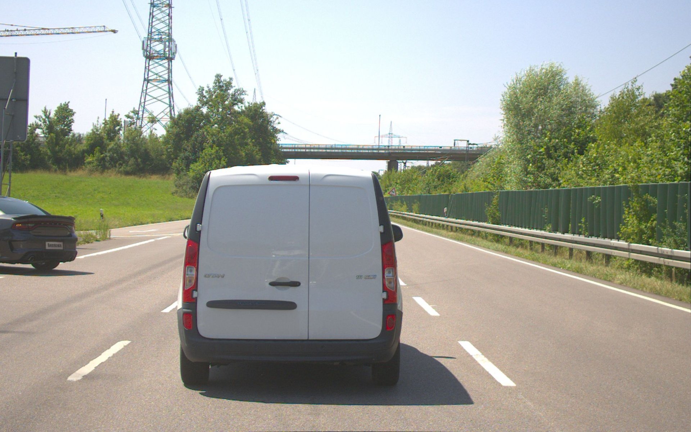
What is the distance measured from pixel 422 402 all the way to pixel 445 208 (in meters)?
58.7

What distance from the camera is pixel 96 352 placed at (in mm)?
11954

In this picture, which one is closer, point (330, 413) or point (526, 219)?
point (330, 413)

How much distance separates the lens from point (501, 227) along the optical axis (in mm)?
44797

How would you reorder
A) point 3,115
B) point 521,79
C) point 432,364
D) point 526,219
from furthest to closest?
point 521,79, point 526,219, point 3,115, point 432,364

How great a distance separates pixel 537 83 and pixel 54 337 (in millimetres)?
41390

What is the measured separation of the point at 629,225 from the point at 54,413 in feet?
67.1

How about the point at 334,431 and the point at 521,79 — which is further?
the point at 521,79

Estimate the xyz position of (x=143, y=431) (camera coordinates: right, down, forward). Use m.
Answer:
(-1.29, 1.40, 7.93)

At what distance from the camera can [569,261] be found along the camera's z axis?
1161 inches

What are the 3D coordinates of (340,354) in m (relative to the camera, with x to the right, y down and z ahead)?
(-0.02, 1.04, 9.09)

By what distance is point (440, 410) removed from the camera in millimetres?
8914

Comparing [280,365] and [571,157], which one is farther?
[571,157]

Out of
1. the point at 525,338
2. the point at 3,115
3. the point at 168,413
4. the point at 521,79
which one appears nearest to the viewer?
the point at 168,413

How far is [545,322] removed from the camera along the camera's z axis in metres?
15.5

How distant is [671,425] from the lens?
330 inches

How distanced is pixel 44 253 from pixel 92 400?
14.5m

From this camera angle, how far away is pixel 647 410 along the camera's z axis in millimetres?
8992

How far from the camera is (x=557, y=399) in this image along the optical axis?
31.0 ft

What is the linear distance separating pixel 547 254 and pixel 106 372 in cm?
2418

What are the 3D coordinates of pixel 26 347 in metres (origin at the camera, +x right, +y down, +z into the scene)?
(-3.17, 1.35, 12.36)

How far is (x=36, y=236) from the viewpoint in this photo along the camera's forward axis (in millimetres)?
22980

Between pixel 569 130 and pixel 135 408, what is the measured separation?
43132 millimetres
